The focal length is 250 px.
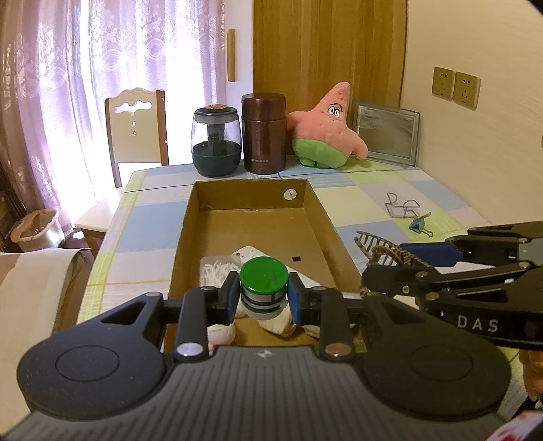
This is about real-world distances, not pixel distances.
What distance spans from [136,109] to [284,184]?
0.997m

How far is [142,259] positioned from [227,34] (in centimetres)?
86.4

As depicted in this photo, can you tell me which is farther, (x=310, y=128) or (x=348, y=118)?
(x=348, y=118)

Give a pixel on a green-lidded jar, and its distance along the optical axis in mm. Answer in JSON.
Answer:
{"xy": [264, 288], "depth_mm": 137}

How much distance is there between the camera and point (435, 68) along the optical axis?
0.519m

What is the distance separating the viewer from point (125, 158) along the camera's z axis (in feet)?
3.929

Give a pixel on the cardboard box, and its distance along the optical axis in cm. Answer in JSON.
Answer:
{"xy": [326, 221], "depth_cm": 38.6}

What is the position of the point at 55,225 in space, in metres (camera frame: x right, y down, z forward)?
(-1.437, 0.067, 1.299)

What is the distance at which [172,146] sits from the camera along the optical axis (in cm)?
141.1

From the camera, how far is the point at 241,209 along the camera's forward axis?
49.3cm

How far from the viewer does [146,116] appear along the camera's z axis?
106.7cm

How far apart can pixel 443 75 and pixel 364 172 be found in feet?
1.288

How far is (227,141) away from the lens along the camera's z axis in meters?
0.586

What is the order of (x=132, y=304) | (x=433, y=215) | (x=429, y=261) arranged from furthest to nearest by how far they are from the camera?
(x=433, y=215) > (x=429, y=261) > (x=132, y=304)

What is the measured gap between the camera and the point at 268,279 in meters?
0.142

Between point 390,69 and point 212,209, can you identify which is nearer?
point 212,209

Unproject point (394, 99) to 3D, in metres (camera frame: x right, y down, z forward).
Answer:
(0.433, -0.388, 0.707)

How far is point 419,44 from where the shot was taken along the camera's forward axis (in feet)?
1.780

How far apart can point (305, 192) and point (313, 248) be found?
0.129 meters
